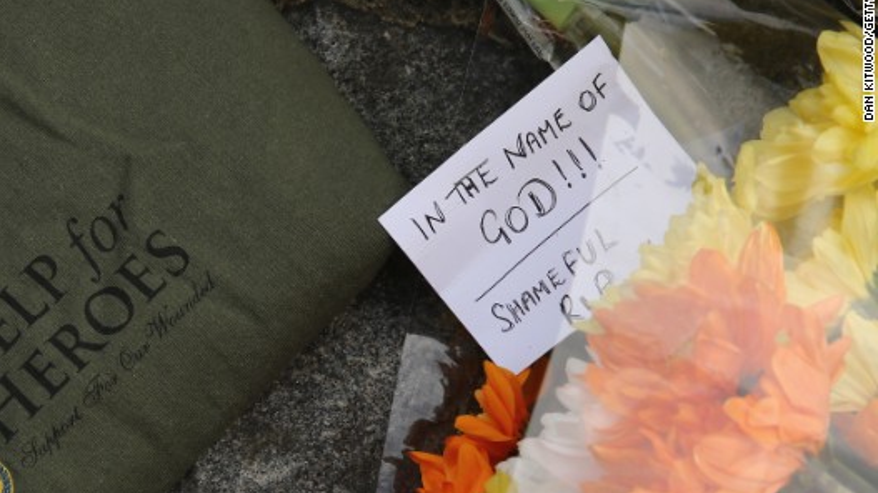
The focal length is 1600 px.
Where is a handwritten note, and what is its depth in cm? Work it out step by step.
Position in the image: (543, 209)
Edges: (453, 308), (643, 102)
Span in the image = sqrt((643 - 453)^2 + (308 - 102)^2) = 280 px
Real span ≈ 10.5 cm
Depth = focal length * real span / span in the image = 1600 * 10.5 / 280 = 60.0 cm
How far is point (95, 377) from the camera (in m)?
0.579
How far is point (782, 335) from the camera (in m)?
0.438
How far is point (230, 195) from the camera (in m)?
0.582
